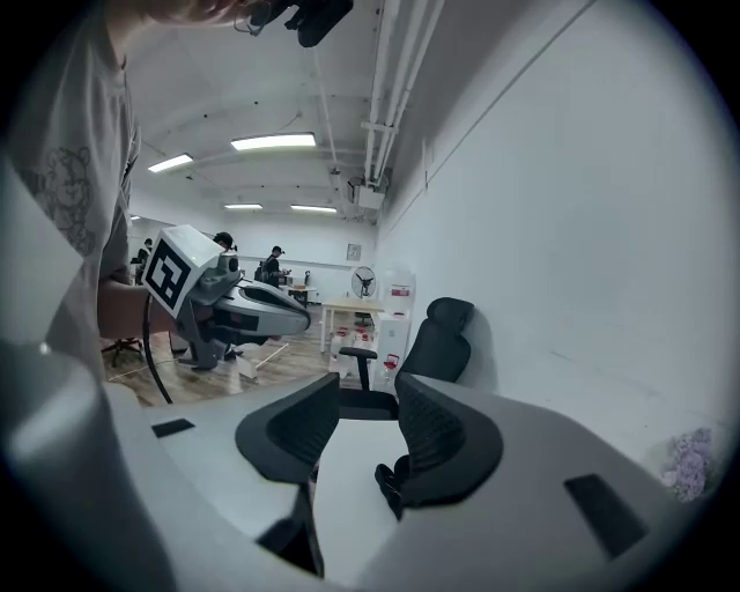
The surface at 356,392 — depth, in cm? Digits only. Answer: 108
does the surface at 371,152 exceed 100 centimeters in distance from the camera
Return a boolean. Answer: True
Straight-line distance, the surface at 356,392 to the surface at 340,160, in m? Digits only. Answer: 3.77
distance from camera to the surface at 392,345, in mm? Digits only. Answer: 1628
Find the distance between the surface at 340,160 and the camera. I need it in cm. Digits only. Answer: 291
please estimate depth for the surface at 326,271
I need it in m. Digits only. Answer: 5.21
